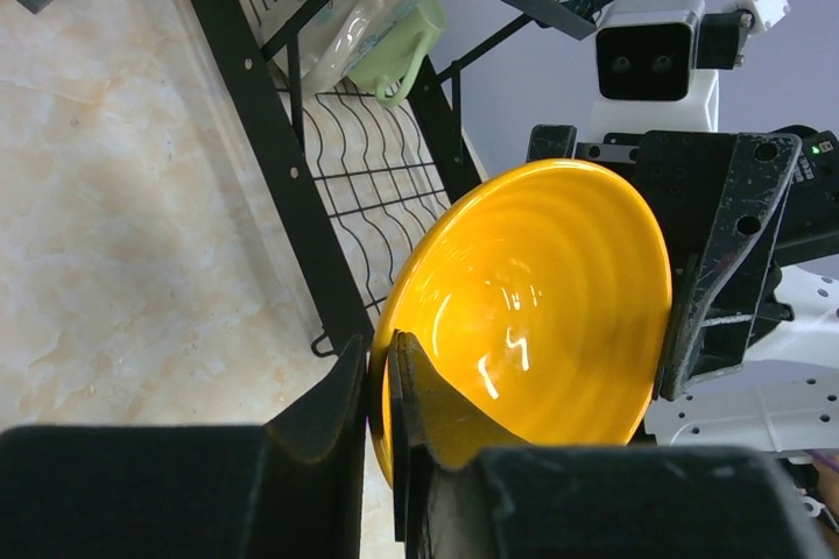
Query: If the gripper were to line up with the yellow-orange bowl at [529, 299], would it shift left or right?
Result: right
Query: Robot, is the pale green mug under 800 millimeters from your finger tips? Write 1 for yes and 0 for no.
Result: 1
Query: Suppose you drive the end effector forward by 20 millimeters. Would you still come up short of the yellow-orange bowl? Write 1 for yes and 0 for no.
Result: 1
